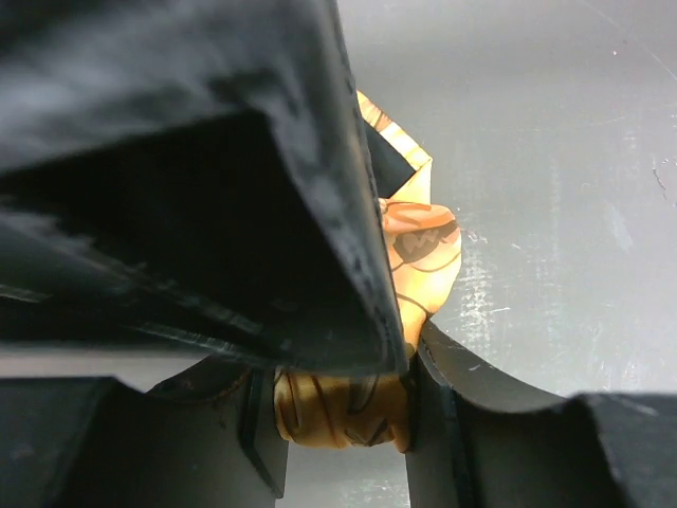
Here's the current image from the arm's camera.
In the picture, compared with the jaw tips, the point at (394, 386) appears lower.
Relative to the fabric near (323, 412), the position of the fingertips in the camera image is higher.
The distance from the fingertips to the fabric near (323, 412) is 0.056 meters.
